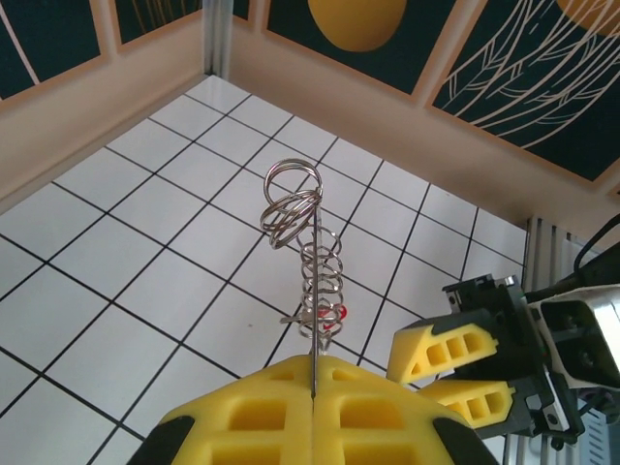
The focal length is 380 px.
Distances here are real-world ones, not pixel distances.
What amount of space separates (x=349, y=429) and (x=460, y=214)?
70.0cm

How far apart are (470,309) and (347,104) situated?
601mm

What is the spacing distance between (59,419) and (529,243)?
744mm

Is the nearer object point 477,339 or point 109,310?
point 477,339

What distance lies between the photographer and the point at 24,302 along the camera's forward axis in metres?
0.438

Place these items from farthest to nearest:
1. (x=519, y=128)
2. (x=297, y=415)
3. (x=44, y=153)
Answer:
(x=519, y=128)
(x=44, y=153)
(x=297, y=415)

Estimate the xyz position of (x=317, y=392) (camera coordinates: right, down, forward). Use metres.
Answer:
(0.002, 0.030, 0.072)

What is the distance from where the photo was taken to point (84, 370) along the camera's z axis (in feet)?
1.344

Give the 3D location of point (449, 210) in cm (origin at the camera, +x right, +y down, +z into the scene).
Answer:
(25.9, -4.4, 70.2)

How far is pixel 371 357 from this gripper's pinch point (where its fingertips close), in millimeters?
426

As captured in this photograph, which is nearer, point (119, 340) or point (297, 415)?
point (297, 415)

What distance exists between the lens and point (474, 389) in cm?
21.2

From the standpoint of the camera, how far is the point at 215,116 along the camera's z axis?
71.6cm

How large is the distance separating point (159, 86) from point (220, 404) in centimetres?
76.9

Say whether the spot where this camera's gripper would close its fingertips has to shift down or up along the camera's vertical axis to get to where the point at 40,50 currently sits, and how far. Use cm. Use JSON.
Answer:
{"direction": "up", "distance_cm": 26.9}

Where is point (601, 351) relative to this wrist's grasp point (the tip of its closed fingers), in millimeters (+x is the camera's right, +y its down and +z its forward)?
(135, 20, 82)

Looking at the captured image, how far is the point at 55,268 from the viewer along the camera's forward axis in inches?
18.53

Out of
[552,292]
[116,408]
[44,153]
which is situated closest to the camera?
[552,292]

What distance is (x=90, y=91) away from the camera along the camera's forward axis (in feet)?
1.910

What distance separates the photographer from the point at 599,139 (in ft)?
2.017

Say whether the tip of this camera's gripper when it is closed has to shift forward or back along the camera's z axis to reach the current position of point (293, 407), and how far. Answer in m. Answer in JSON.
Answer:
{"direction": "back", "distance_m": 0.025}

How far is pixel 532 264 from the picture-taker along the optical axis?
663 mm

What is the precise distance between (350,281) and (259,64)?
1.691ft

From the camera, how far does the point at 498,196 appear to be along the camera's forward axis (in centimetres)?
75.4

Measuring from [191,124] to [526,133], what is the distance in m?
0.589

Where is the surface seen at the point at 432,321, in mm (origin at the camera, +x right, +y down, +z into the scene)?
(75, 52, 231)

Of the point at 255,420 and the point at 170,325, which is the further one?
the point at 170,325
